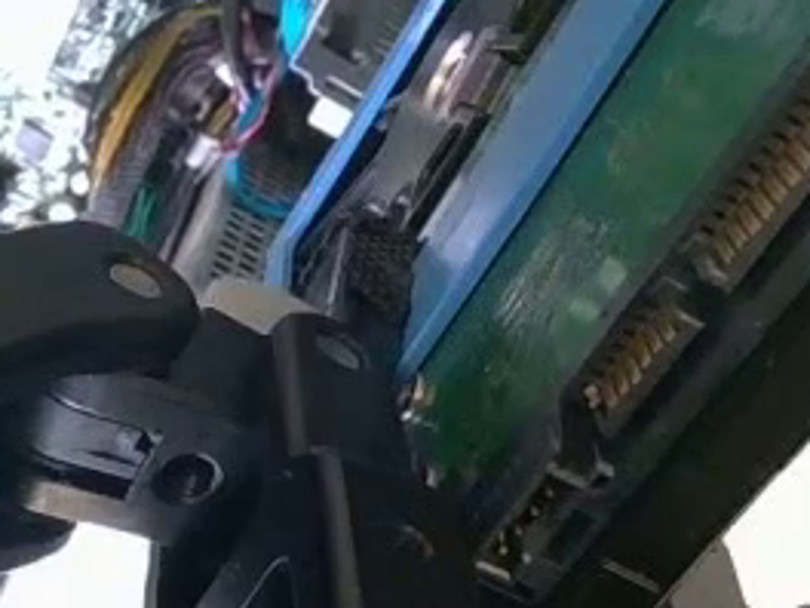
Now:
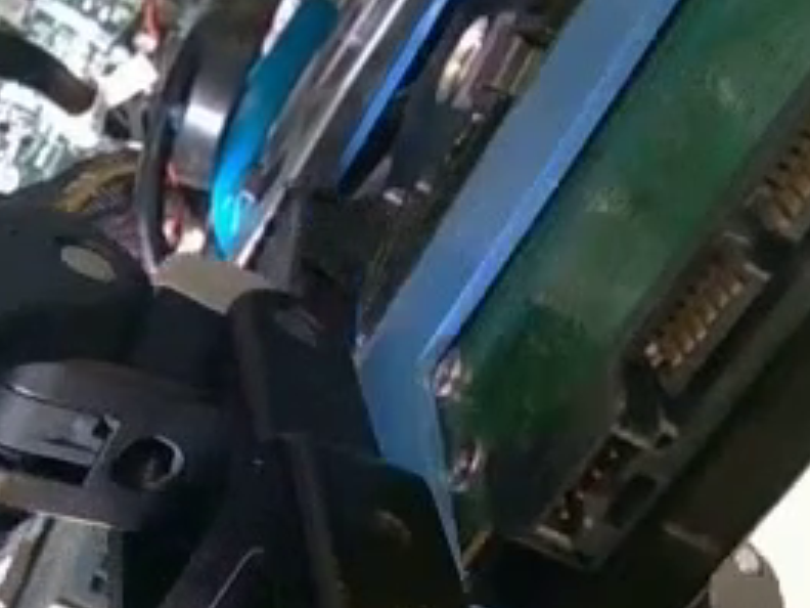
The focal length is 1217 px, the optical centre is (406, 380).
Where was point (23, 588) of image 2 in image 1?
hidden
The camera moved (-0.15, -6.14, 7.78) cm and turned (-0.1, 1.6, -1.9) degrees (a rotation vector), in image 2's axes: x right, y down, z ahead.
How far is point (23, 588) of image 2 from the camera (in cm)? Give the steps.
Same point in image 1: hidden, so can't triangulate
Depth ≈ 24.3 cm
